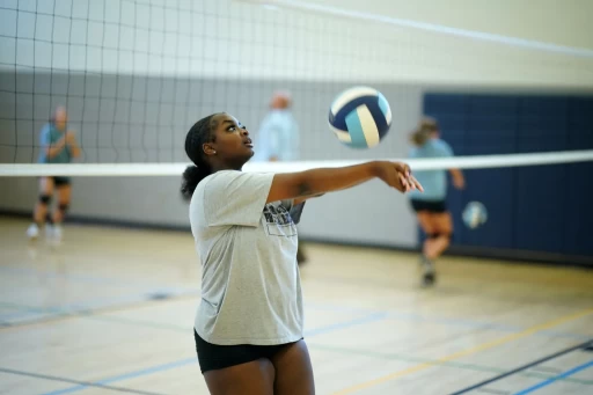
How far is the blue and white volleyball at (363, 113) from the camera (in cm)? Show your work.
Edge pixels: (328, 117), (391, 117)
True span ≈ 26.4 cm
Apparent span = 391 - 328 = 63 px
Focal length ≈ 900 px
Distance from the camera = focal length · true span / apparent span = 900 · 26.4 / 63 = 377.1 cm
